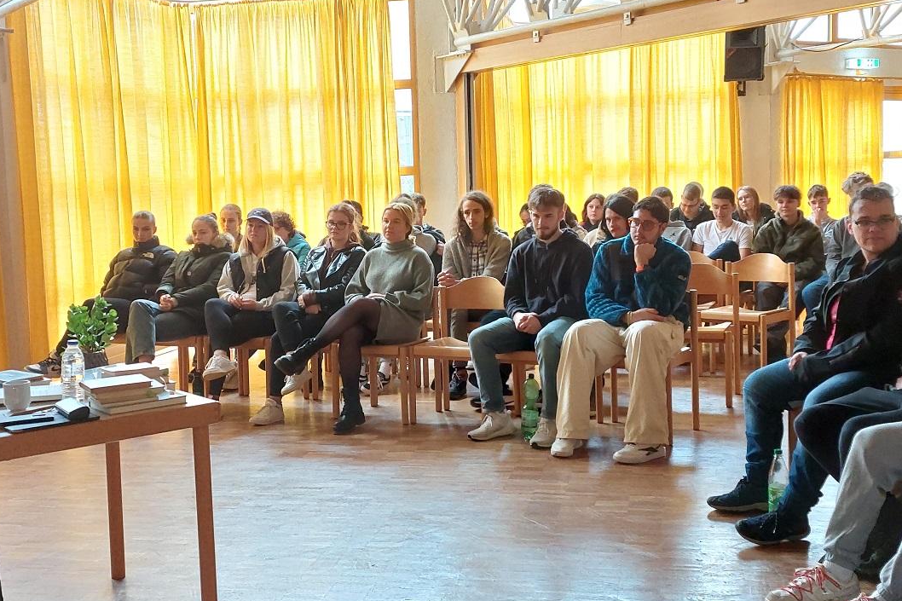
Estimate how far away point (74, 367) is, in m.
3.605
